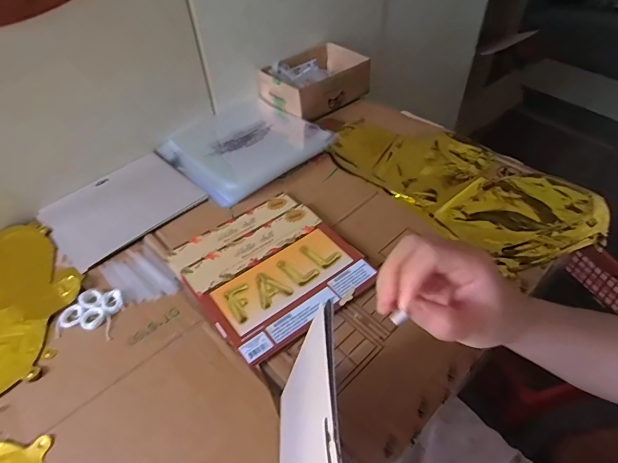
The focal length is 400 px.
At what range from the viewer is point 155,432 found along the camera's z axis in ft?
1.316

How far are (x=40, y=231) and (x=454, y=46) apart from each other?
1.243 metres

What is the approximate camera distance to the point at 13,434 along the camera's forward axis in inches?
15.84

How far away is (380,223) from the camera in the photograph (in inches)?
22.95

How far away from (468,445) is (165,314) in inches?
16.12

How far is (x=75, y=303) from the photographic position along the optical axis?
499mm

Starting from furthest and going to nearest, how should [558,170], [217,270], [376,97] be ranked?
[558,170] → [376,97] → [217,270]

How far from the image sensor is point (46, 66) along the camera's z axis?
582 millimetres

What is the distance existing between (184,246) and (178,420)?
229 mm

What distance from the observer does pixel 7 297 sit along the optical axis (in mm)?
524

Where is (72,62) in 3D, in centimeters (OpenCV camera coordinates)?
(-35.3, -25.3, 60.2)

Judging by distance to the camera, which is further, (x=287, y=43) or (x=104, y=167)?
(x=287, y=43)

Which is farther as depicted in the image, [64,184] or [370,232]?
[64,184]

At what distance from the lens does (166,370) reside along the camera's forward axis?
0.443 meters

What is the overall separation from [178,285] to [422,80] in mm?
1179

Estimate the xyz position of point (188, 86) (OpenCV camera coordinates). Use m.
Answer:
(-0.214, -0.258, 0.717)

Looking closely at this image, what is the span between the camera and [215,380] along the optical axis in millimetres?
431

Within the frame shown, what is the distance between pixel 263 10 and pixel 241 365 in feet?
3.893

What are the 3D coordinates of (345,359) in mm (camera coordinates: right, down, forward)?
(41, 142, 446)

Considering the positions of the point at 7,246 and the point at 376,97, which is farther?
the point at 376,97

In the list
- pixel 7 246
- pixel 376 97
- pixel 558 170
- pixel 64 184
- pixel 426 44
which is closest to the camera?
pixel 7 246

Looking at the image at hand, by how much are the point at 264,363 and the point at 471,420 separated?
0.303 meters

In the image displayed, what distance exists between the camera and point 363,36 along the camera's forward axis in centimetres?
131.3
